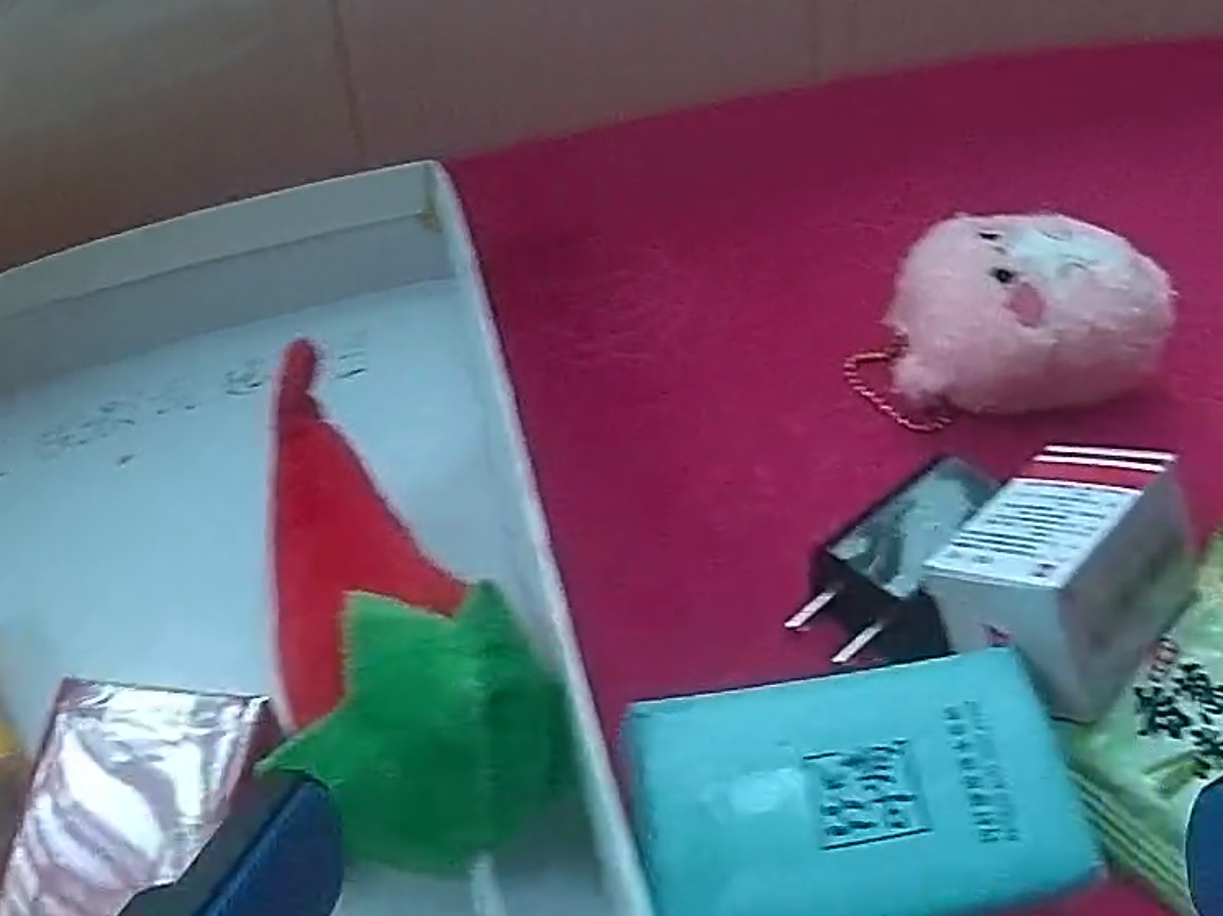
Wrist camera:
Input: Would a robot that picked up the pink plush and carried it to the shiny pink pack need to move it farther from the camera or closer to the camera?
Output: closer
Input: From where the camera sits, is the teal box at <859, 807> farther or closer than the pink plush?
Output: closer
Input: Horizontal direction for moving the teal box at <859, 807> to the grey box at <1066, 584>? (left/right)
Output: right
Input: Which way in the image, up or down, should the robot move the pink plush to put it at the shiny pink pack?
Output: down
